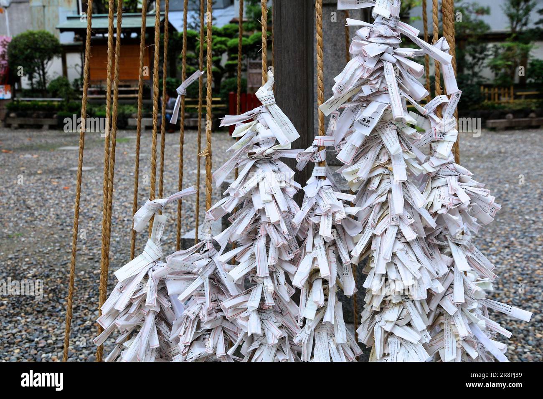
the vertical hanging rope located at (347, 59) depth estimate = 47 inches
